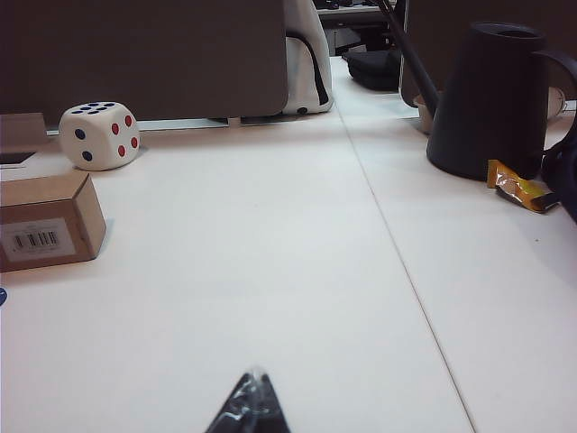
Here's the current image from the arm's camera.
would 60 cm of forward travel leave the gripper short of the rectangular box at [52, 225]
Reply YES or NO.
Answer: NO
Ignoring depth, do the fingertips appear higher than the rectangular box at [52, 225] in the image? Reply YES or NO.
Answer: NO
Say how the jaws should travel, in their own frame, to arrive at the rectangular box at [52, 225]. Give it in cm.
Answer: 21.7 cm left, 12.3 cm down, 25.0 cm forward
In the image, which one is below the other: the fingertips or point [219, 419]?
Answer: point [219, 419]
